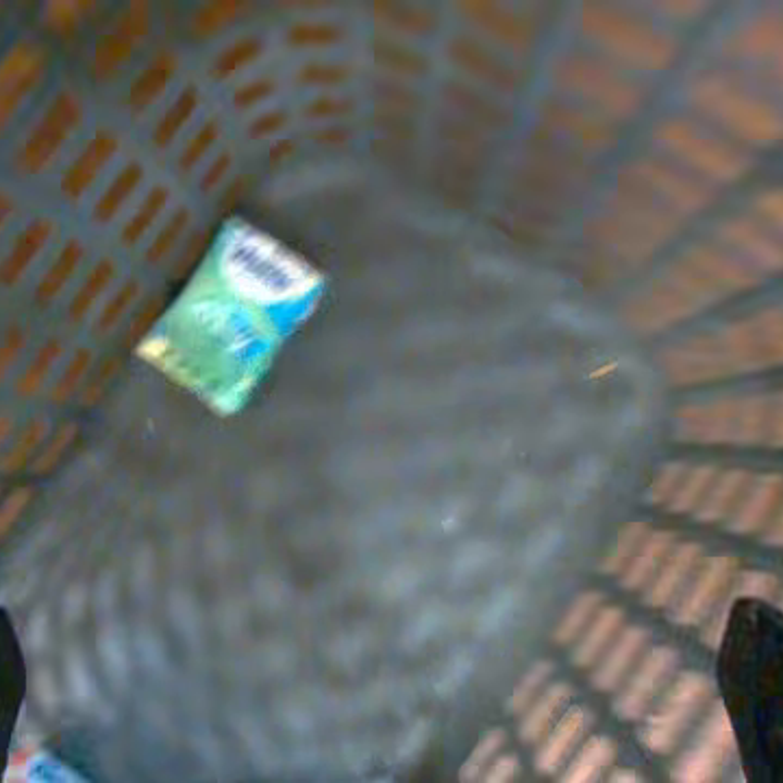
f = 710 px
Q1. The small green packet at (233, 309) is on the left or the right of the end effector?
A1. left

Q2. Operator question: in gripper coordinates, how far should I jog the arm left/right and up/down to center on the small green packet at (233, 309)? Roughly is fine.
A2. 6 centimeters left; 3 centimeters down

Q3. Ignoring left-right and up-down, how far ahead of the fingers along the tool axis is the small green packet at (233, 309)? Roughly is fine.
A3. 22 centimeters

